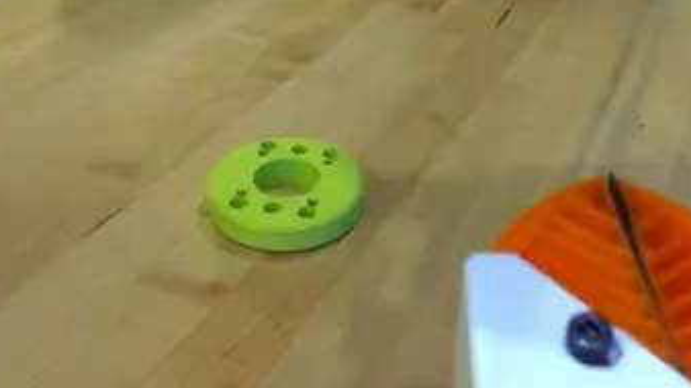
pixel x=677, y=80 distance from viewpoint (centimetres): 60
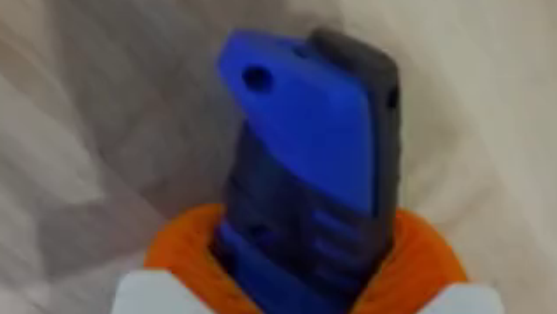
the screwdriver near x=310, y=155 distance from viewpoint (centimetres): 16
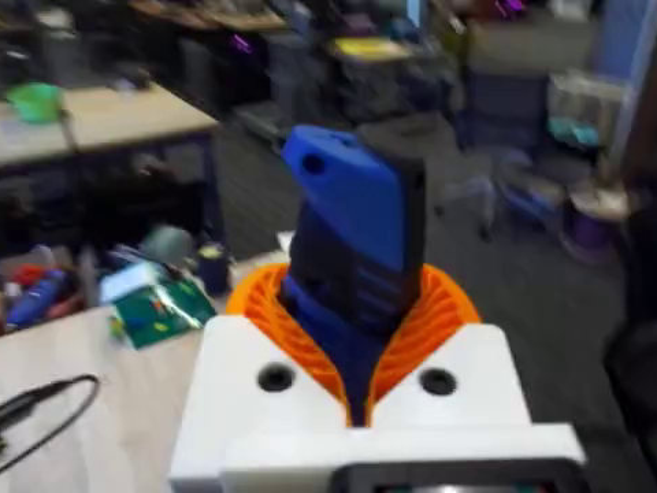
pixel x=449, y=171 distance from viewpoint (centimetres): 419
